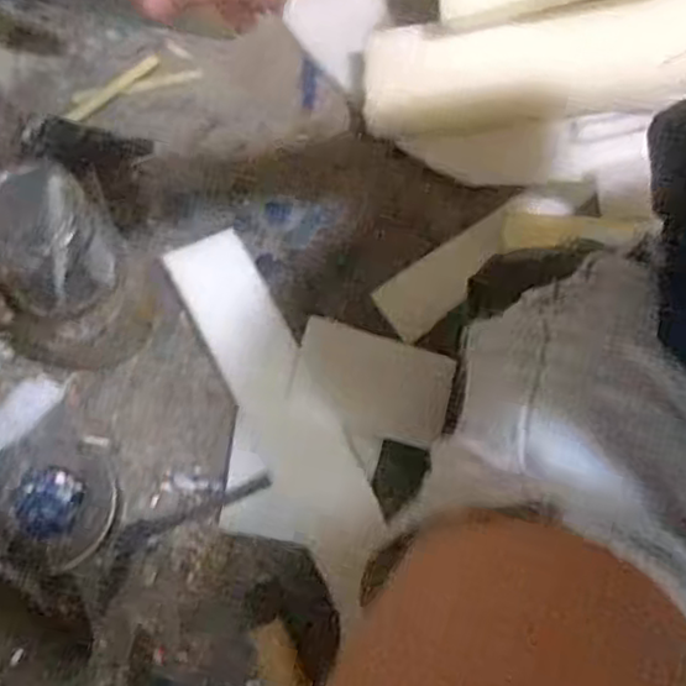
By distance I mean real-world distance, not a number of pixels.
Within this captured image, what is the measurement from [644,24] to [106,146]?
458mm

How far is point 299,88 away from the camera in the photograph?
30.55 inches

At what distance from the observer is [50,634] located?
0.62 metres

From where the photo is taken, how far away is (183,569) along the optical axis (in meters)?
0.65

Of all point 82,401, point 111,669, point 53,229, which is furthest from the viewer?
point 82,401

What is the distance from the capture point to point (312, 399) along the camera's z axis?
673 mm

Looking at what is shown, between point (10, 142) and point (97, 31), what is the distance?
270 millimetres

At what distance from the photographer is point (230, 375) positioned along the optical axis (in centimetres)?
69.1

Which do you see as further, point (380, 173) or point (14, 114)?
point (380, 173)

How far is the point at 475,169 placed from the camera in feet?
2.40

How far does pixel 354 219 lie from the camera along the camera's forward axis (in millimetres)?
738

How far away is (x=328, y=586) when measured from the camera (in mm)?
639

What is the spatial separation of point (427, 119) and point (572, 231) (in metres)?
0.16

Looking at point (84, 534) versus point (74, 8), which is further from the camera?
point (74, 8)

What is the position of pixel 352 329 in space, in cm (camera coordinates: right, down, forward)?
(0.7, -1.1, 70.0)

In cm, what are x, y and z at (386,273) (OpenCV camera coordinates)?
(3.7, -6.0, 72.2)

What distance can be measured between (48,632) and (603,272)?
0.49 m

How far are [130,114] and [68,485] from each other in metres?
0.34

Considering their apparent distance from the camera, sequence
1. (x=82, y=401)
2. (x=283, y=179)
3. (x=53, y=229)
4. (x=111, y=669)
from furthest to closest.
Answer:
(x=283, y=179)
(x=82, y=401)
(x=111, y=669)
(x=53, y=229)

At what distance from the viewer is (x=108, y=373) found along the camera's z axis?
69.6 cm

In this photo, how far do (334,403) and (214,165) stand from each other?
0.26 metres

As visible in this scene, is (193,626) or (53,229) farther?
(193,626)

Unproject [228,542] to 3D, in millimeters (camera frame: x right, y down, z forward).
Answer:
(-93, 159, 650)
